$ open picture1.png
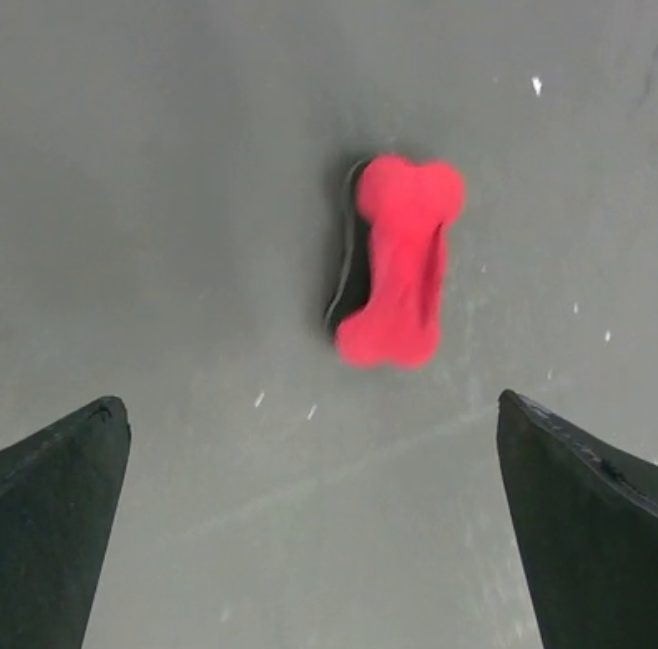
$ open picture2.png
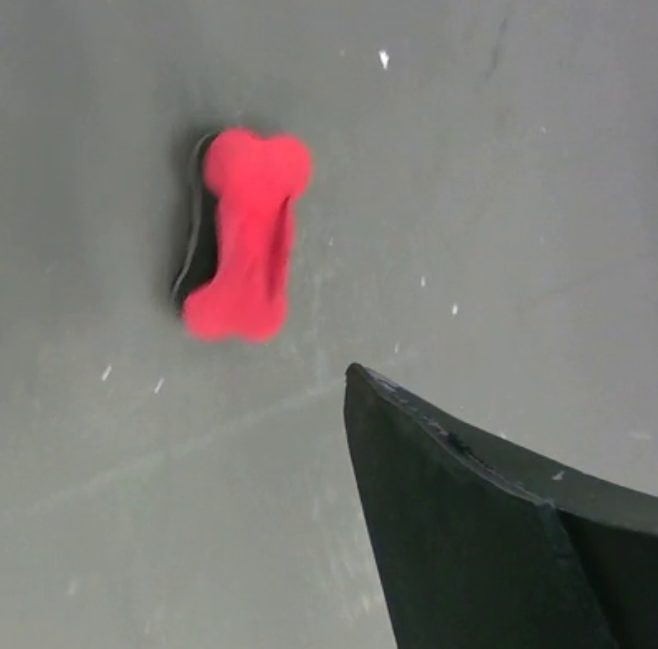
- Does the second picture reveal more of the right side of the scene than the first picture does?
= yes
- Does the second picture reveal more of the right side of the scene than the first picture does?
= yes
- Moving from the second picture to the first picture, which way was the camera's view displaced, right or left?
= left
